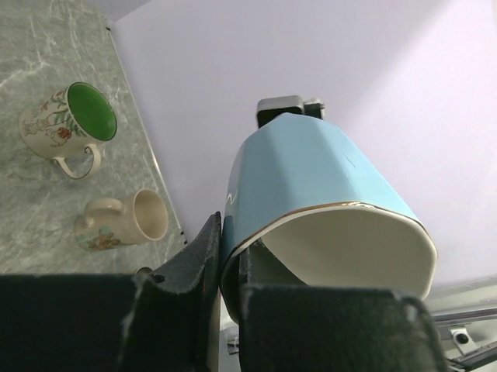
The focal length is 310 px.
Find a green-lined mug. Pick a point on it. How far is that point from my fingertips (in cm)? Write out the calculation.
Where the fingertips would meet: pixel (235, 224), depth ≈ 14.9 cm
Green-lined mug: pixel (70, 124), depth ≈ 46.1 cm
Ahead = object depth − fingertip depth = 46.1 − 14.9 = 31.2 cm
Right of the fingertips ≈ -26.5 cm
Down from the fingertips ≈ -11.5 cm
Total distance = √(ahead² + right² + down²) = √(31.2² + (-26.5)² + (-11.5)²) = 42.5 cm
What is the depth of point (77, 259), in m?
0.517
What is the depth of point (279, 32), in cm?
75.4
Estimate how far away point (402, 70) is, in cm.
71.4
